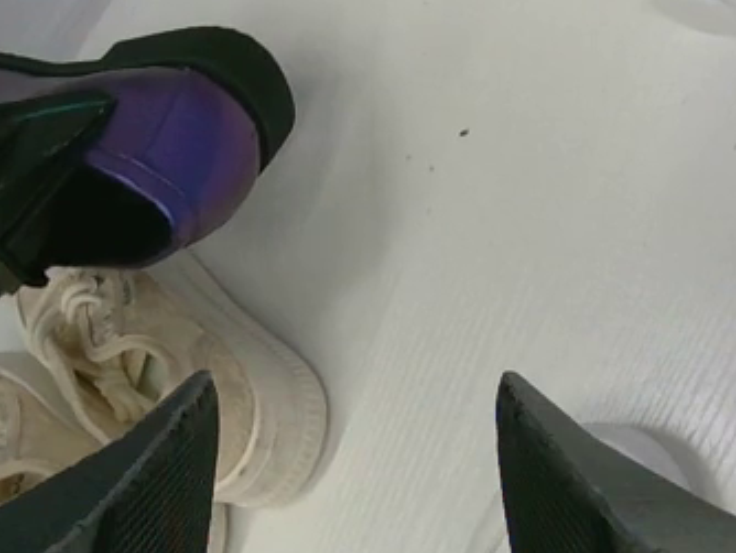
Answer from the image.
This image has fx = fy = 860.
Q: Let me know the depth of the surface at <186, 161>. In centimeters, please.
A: About 35.8 cm.
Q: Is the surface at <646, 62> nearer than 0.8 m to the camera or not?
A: Yep.
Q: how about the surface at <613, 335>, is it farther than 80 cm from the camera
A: Nope.
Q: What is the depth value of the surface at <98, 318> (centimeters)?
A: About 44.3 cm.
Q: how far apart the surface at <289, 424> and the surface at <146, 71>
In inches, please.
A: About 6.8 in.
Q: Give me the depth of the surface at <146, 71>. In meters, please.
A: About 0.381 m.
